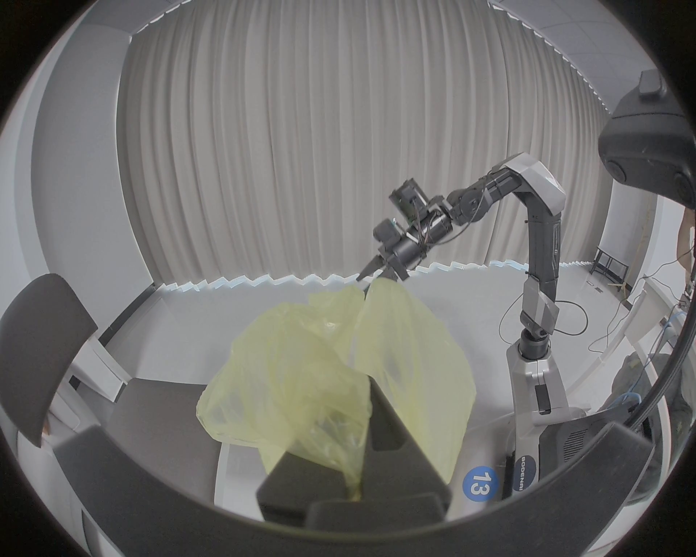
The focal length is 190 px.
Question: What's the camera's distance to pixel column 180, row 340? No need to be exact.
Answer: 94 centimeters

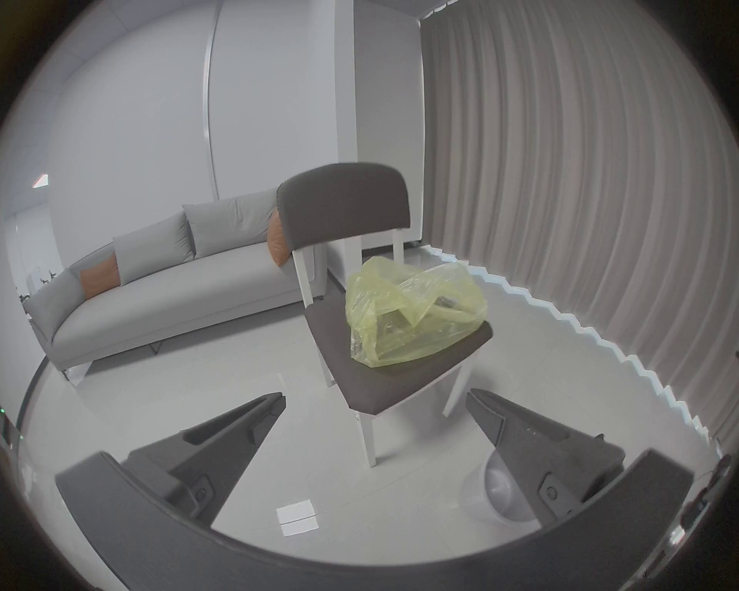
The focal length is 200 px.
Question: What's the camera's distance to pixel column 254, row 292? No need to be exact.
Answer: 99 centimeters

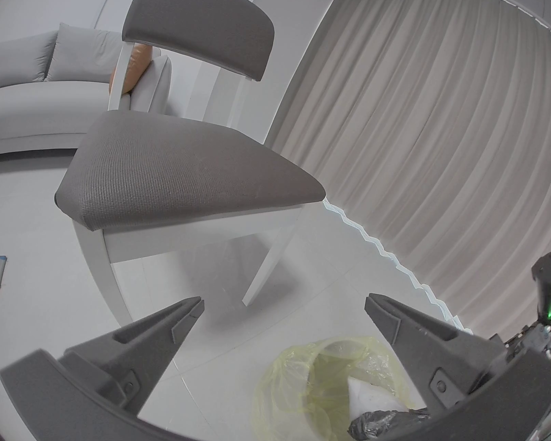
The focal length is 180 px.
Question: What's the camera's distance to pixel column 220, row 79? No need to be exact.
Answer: 131 centimeters

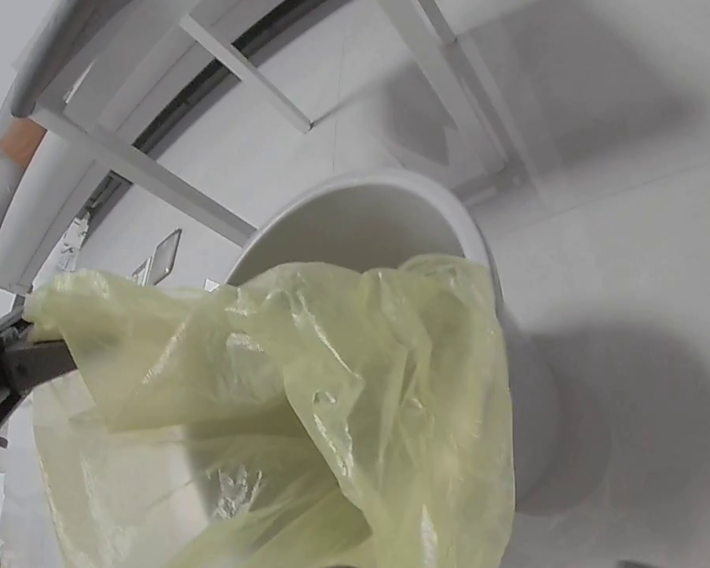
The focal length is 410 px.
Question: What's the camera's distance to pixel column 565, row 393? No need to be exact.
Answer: 33 centimeters

